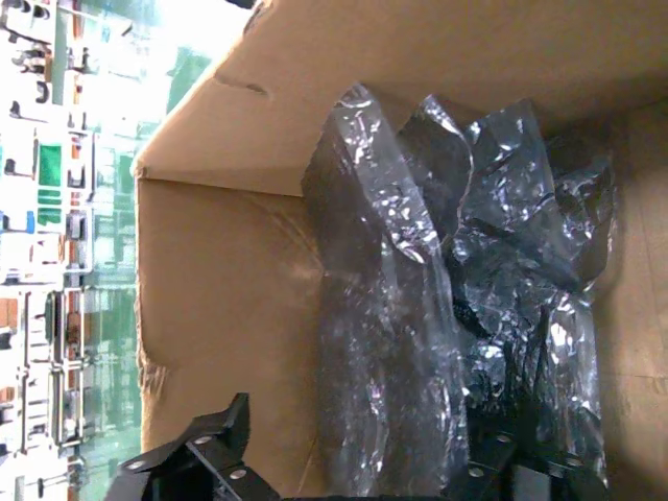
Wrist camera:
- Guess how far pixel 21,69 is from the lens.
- 373.4 centimetres
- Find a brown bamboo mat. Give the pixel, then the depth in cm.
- brown bamboo mat not found
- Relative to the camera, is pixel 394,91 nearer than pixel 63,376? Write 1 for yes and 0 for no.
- 1
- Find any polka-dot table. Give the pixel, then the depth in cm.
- polka-dot table not found
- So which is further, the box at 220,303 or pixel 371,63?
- the box at 220,303
